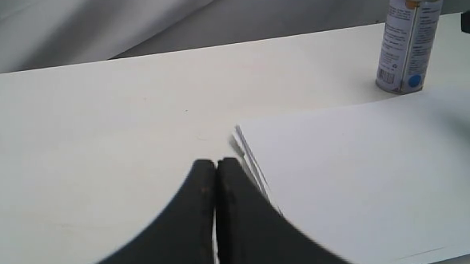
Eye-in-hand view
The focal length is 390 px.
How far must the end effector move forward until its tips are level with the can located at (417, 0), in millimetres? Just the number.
380
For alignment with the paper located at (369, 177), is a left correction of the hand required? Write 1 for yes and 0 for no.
0
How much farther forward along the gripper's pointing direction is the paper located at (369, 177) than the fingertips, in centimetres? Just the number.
23.9
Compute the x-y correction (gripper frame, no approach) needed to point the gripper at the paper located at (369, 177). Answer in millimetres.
154 to the right, 140 down
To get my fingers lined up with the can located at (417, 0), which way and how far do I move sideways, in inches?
9.5 to the right
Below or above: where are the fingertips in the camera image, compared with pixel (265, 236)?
above
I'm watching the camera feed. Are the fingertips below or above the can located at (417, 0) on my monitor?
below
